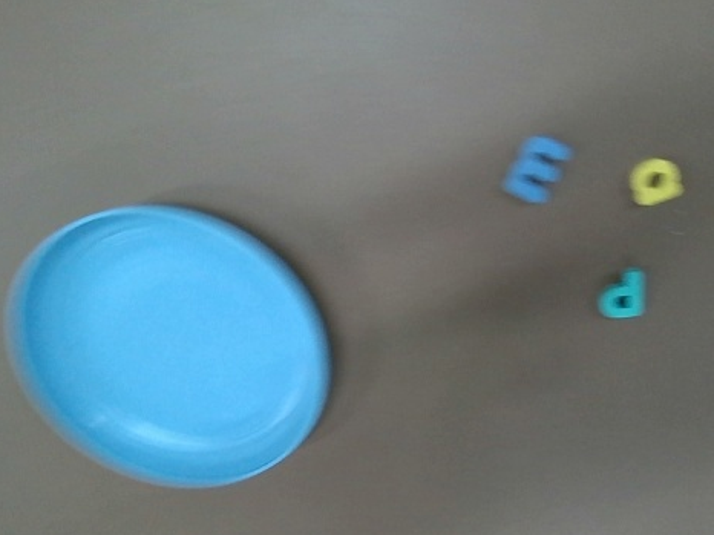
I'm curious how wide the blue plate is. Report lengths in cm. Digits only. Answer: 19.8
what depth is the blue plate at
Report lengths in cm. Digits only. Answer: 39.6
